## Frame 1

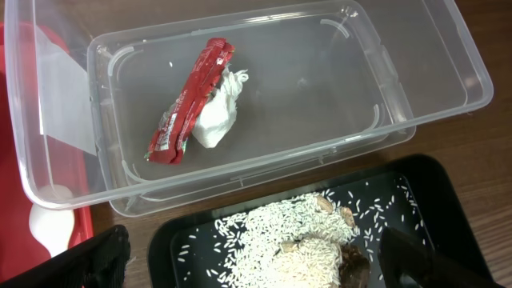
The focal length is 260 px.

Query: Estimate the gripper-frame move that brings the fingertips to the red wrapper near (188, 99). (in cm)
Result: Approximately 5.7 centimeters to the left, 1.3 centimeters up and 14.4 centimeters forward.
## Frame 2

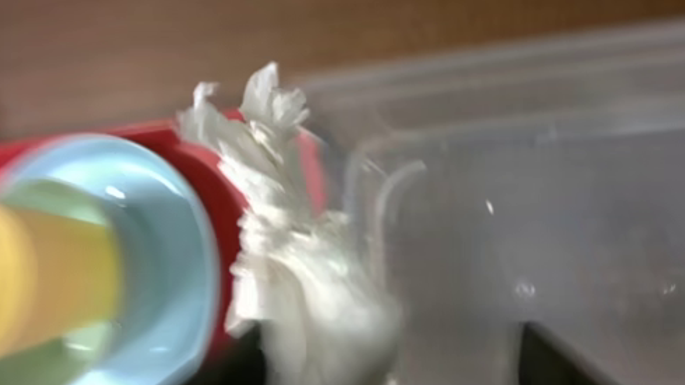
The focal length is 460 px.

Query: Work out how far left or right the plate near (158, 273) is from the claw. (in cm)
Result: Close to 14.2 centimeters to the left.
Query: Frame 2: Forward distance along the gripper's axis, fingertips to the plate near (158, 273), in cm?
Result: Approx. 15.1 centimeters.
